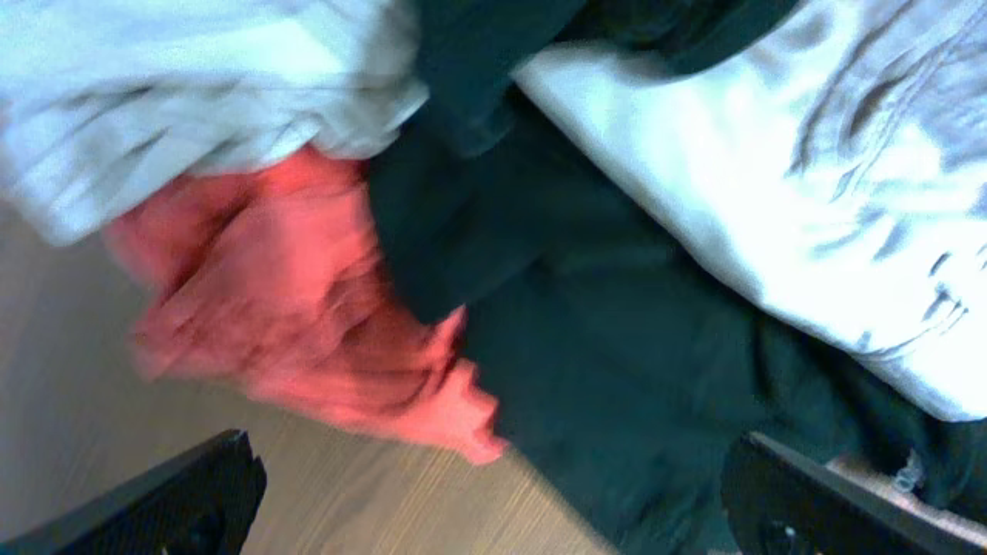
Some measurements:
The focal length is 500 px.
The black cloth located at (x=639, y=367) lies roughly 0.147 m from the fingertips.
